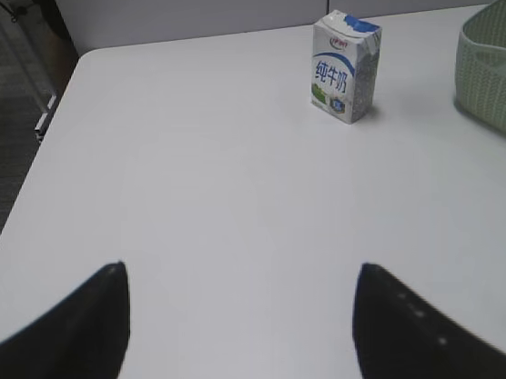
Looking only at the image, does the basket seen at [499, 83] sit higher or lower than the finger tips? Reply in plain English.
In the image, the basket seen at [499, 83] appears higher than the finger tips.

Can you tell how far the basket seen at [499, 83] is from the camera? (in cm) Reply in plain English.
43.9 cm, roughly.

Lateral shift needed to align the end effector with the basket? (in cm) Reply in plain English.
It's 25.7 cm to the right.

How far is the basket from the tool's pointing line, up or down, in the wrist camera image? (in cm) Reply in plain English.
Nudge it 0.3 cm up.

